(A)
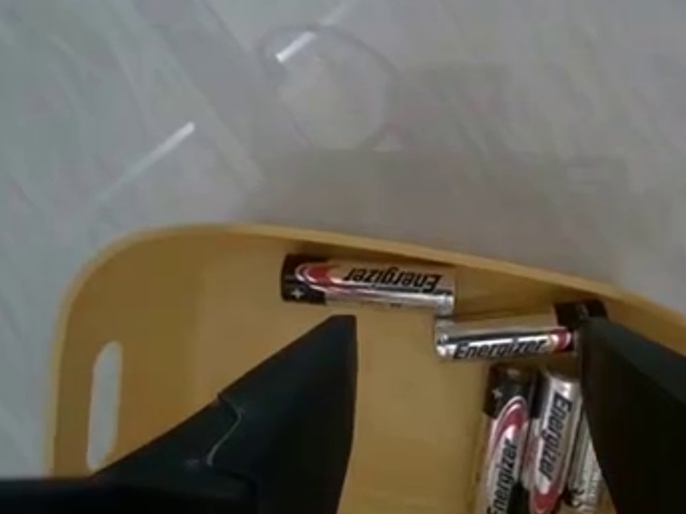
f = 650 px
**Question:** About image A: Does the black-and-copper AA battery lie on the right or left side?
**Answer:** right

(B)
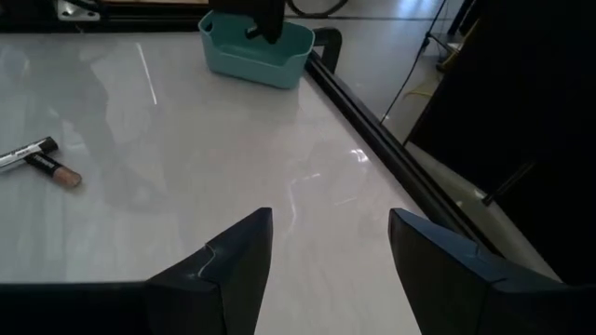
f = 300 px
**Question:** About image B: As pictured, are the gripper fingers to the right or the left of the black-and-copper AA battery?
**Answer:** right

